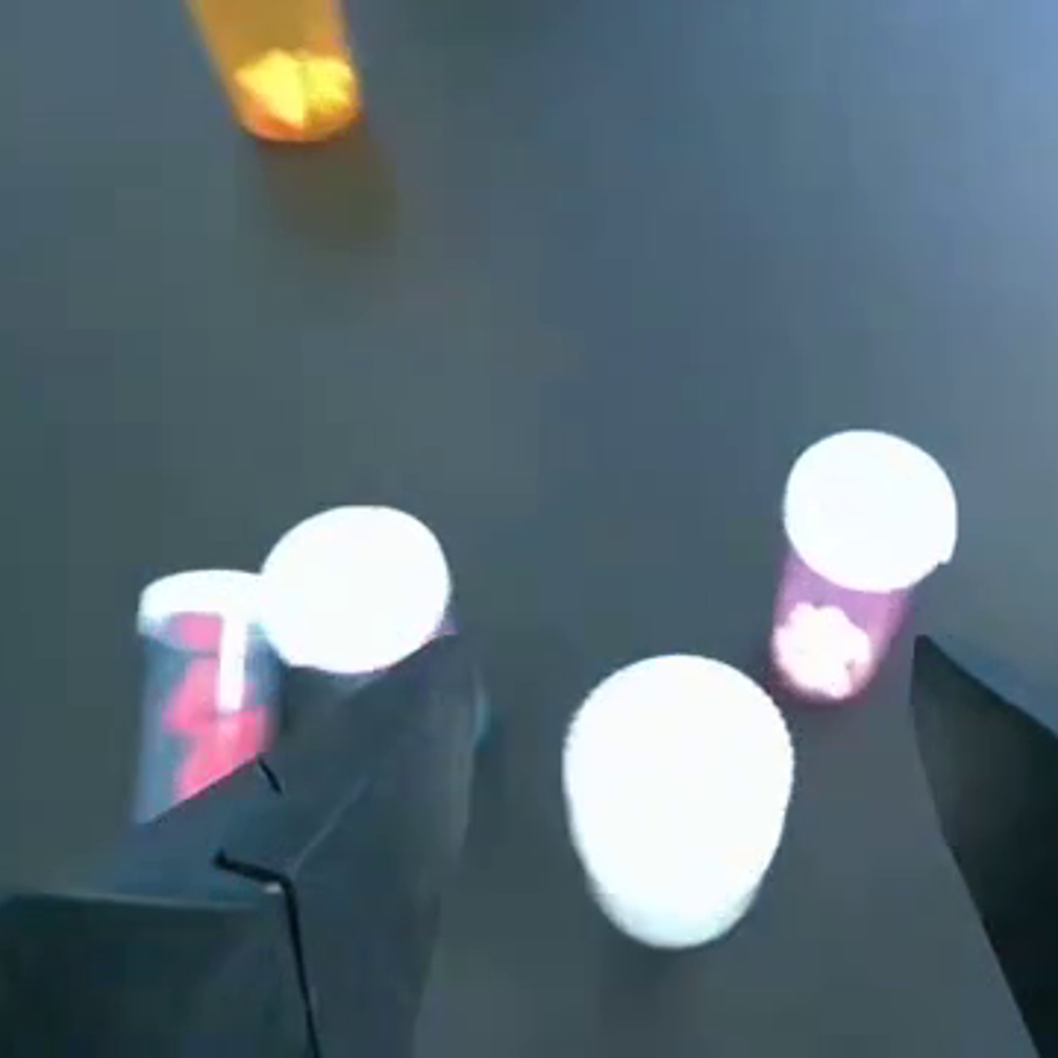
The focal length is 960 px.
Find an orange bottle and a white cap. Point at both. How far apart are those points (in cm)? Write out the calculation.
Orange bottle: pixel (310, 98), depth ≈ 29.7 cm
White cap: pixel (871, 504), depth ≈ 15.1 cm
Gap across the image ≈ 18.9 cm
Depth gap = 29.7 - 15.1 = 14.6 cm
Straight-line distance = √(gap across the image² + depth gap²) = √(18.9² + 14.6²) = 23.9 cm
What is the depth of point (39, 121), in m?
0.32
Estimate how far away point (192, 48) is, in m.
0.34
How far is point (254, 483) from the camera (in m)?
0.23
